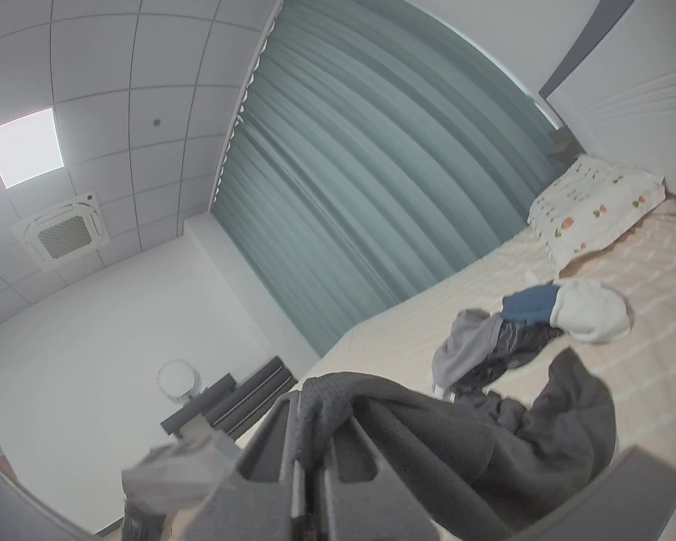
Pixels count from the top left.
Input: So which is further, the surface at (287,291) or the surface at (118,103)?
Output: The surface at (287,291)
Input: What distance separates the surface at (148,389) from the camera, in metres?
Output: Approximately 2.12m
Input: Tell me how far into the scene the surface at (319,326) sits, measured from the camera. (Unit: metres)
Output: Approximately 2.93m
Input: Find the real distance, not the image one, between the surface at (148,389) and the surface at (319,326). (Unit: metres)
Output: Approximately 2.34m
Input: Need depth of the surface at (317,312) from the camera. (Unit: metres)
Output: Approximately 2.84m
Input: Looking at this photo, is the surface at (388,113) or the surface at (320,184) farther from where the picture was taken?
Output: The surface at (320,184)
